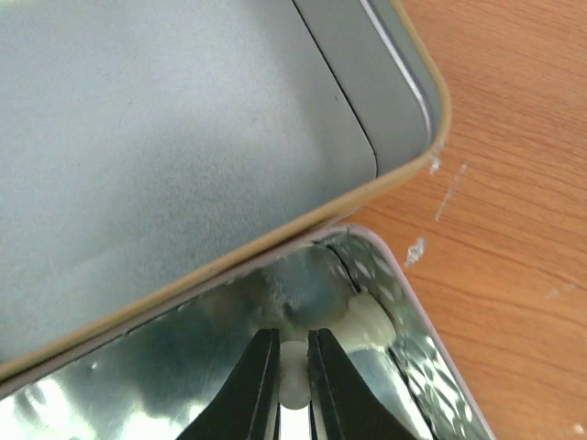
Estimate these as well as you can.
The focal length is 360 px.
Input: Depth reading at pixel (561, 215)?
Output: 6.2 inches
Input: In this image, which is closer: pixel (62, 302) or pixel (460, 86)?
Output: pixel (62, 302)
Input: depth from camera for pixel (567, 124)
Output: 6.5 inches
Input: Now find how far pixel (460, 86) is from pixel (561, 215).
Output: 2.8 inches
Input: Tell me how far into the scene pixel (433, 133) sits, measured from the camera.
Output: 3.8 inches
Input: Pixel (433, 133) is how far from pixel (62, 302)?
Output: 5.2 inches
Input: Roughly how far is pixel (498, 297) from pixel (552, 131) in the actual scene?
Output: 3.2 inches
